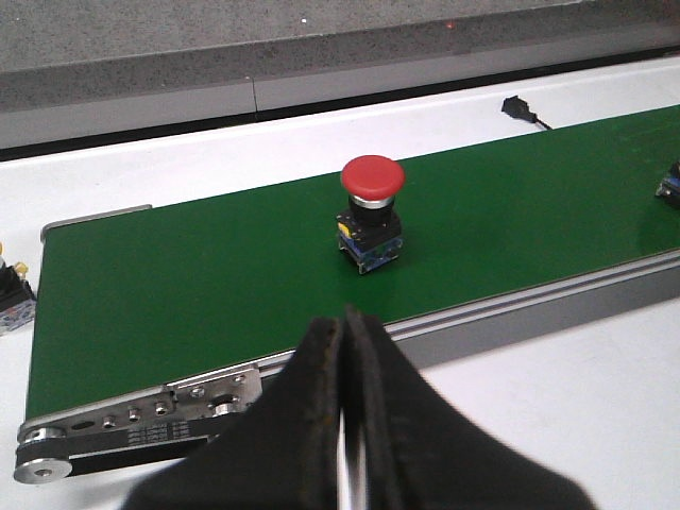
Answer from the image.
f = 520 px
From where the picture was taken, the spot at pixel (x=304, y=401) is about 0.080 meters away.
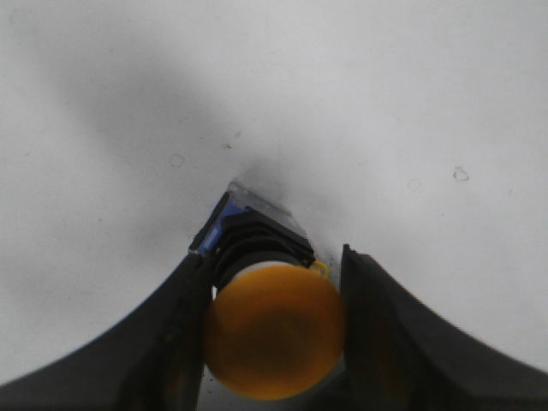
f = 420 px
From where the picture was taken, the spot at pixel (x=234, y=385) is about 0.102 meters away.
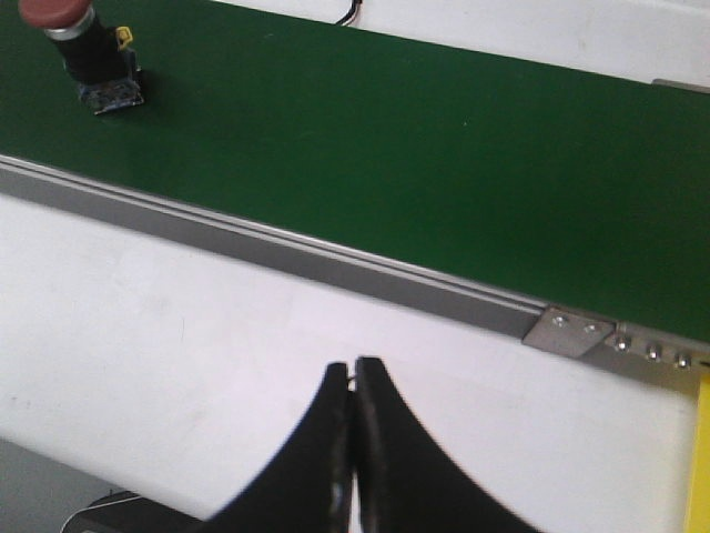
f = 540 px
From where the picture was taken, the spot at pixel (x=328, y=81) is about 0.340 meters away.
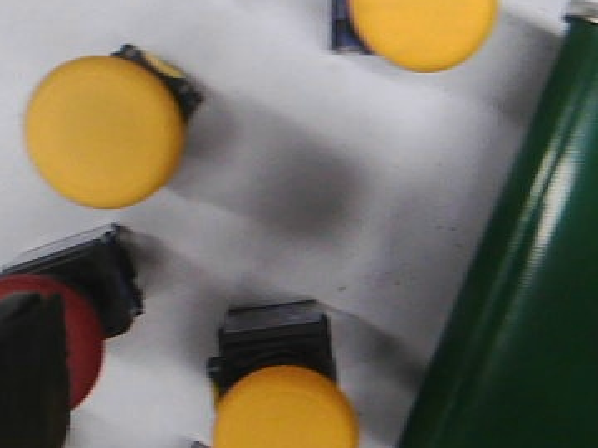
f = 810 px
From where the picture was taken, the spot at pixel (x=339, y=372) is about 0.296 meters away.
